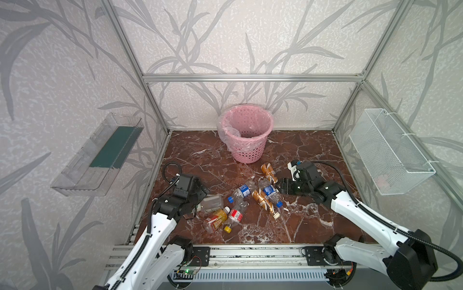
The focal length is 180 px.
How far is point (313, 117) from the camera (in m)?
1.23
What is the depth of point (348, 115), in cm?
115.2
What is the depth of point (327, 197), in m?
0.56
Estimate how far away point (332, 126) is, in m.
1.28
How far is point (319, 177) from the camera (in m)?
0.63
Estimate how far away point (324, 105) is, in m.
1.15
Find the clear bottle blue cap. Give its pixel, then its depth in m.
(243, 191), 0.890 m
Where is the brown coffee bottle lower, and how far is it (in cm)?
(257, 194), 87.3 cm
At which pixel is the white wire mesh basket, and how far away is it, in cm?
(386, 163), 81.7 cm
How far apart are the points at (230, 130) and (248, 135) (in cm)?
30.5
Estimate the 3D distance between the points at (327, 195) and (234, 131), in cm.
50.3
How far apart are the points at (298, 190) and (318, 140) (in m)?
0.61
